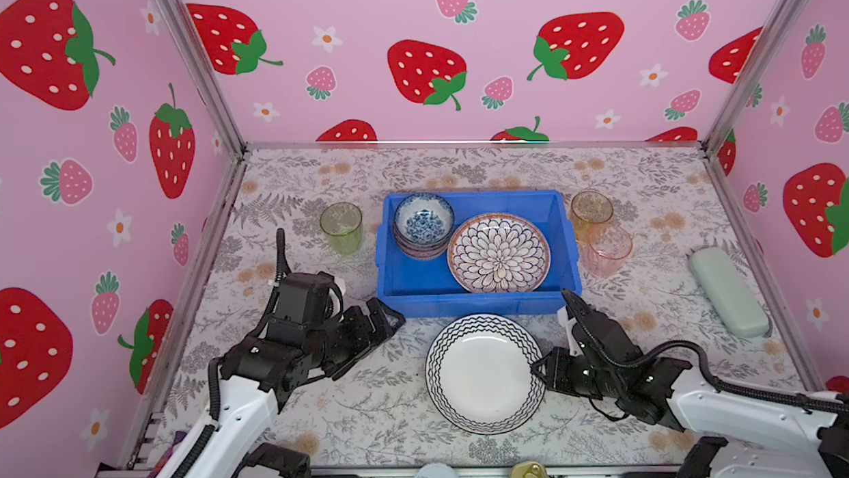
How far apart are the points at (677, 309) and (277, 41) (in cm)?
98.2
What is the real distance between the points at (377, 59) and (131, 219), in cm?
56.8
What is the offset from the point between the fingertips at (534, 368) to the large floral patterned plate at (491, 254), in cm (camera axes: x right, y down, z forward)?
-6.2, -18.0, 15.6
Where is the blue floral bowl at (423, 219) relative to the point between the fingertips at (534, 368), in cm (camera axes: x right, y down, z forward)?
-20.0, -25.3, 13.6
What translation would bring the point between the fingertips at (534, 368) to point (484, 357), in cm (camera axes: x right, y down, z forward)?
-8.6, -1.2, 2.2
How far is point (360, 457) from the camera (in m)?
0.80
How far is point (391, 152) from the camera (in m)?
1.24
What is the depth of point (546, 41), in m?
1.06
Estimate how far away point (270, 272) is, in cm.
102.3
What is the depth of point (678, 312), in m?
0.96
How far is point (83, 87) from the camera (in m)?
0.76
